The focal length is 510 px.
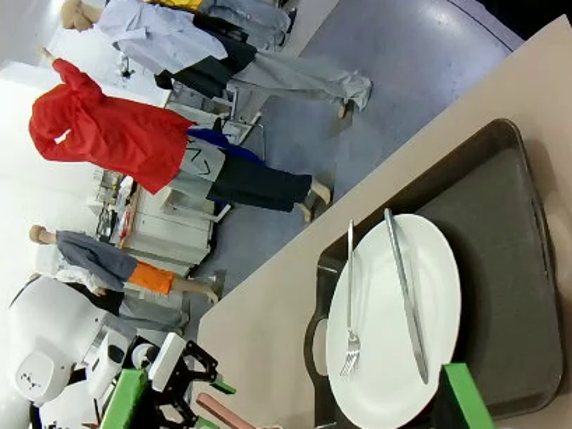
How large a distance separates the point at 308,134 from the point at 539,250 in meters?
2.848

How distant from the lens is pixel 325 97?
2.614 meters

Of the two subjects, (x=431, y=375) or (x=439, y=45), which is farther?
(x=439, y=45)

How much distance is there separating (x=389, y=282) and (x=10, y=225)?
5.419 m

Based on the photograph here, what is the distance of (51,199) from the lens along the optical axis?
17.831 feet

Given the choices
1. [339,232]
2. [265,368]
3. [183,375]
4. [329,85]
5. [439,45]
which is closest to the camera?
[183,375]

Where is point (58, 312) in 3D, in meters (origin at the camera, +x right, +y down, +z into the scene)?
(-0.318, 0.132, 0.647)

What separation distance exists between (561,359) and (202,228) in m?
4.857

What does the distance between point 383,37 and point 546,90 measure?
91.43 inches

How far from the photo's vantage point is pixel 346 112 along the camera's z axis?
276.1 centimetres

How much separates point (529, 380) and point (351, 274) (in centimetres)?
30.5

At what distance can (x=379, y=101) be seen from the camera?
2484 mm

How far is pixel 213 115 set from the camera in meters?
4.541

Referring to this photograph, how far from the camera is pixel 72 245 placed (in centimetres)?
432.3

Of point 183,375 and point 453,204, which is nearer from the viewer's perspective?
point 453,204

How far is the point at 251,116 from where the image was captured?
4.460 m

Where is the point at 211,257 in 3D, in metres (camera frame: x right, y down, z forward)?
(-0.743, 0.429, 5.027)

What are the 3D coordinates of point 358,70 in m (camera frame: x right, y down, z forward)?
(0.407, -0.822, 2.786)

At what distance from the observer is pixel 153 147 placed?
2.211 m

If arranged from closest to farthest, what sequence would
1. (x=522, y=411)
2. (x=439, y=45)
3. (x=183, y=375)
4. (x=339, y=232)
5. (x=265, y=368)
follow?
1. (x=522, y=411)
2. (x=183, y=375)
3. (x=339, y=232)
4. (x=265, y=368)
5. (x=439, y=45)

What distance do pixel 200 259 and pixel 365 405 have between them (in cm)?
472.7

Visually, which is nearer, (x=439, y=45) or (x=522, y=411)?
(x=522, y=411)

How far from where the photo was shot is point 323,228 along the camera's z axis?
2.758 feet
